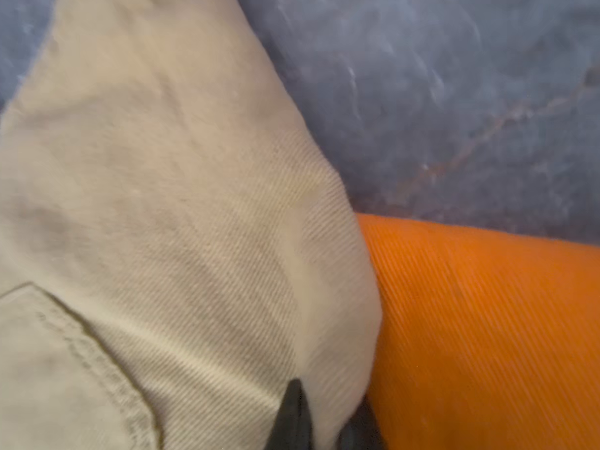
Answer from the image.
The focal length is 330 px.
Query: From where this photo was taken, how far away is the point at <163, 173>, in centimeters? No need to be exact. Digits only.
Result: 11
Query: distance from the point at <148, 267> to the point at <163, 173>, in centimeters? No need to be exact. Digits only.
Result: 3
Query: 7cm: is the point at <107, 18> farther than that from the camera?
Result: yes
